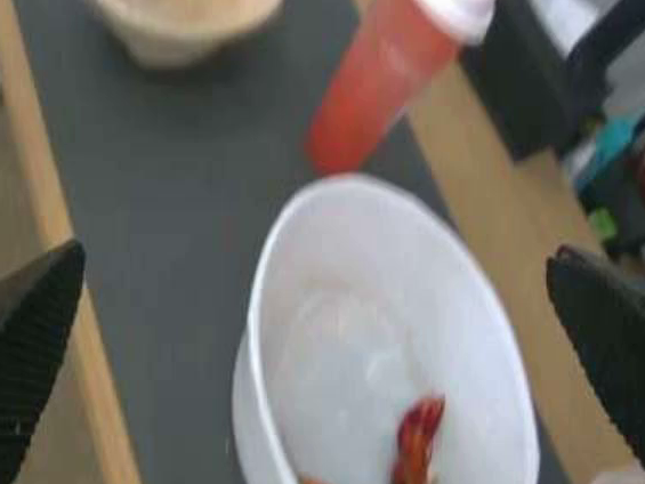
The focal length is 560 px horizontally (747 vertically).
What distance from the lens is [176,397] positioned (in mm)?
390

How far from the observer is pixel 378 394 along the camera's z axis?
0.478m

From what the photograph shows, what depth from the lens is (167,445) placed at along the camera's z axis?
0.377m

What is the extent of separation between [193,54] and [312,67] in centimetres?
17.0

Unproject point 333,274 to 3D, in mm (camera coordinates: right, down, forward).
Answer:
(8, 21, 470)

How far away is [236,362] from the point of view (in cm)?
41.7

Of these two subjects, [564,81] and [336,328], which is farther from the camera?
[564,81]

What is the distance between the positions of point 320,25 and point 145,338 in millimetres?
366

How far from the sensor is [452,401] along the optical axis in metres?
0.473

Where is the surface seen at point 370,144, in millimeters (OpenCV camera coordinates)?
(42, -66, 512)

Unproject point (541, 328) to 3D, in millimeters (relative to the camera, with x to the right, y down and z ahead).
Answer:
(241, 72, 640)

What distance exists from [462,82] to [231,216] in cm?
41.3

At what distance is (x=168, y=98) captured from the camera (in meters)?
0.482

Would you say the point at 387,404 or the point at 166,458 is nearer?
the point at 166,458

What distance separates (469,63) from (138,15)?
1.593 feet

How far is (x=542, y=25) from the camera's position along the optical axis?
72.0 cm

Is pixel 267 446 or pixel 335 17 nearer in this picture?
pixel 267 446

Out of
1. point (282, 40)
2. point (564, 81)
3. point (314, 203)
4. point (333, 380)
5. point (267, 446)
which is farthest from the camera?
point (564, 81)

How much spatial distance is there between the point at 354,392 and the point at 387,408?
1.27 inches

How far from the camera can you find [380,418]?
0.472 metres

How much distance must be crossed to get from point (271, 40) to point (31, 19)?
9.46 inches

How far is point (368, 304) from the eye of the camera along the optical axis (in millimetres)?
490

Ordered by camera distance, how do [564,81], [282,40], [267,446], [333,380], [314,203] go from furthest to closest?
[564,81], [282,40], [333,380], [314,203], [267,446]
